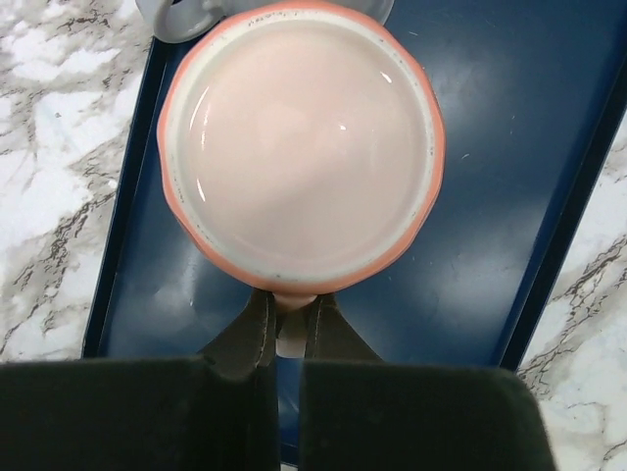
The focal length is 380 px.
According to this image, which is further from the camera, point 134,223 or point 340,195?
point 134,223

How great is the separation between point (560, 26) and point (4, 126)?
272 millimetres

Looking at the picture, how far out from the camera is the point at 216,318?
20.2 cm

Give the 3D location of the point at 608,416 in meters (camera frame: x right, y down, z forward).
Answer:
(0.172, 0.103, 0.223)

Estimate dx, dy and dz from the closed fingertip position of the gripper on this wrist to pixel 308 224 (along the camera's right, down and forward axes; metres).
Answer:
(0.004, -0.023, -0.043)

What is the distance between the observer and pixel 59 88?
18.1 cm

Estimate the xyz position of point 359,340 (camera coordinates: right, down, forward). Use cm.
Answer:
(1.0, 2.3, 8.7)

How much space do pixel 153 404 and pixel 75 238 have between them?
0.190 meters

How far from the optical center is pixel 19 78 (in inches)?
7.08

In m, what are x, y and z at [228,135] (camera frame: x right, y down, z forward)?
(-0.024, -0.028, 0.104)

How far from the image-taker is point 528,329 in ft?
0.667

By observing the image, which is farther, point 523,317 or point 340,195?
point 523,317

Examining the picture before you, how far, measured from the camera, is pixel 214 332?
0.667 ft

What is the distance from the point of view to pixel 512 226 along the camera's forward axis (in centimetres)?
19.7

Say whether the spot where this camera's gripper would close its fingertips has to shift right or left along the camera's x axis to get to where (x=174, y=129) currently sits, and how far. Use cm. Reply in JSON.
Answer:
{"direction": "left", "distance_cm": 3.1}

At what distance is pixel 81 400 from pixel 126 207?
0.177m

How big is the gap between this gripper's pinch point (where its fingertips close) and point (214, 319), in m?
0.075

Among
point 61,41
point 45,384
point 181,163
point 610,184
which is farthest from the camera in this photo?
point 610,184

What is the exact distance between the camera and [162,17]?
0.145 meters

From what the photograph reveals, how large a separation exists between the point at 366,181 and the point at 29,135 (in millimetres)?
175

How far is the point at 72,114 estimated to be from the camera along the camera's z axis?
0.602 ft

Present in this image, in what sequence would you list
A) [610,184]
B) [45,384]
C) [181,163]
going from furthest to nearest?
[610,184], [181,163], [45,384]

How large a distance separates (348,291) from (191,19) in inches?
5.64

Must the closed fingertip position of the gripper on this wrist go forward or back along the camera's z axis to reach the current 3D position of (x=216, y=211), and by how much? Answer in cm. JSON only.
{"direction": "back", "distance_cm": 4.5}

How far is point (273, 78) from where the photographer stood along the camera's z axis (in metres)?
0.103

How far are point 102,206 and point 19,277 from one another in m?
0.059

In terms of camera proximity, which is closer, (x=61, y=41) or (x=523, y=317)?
(x=61, y=41)
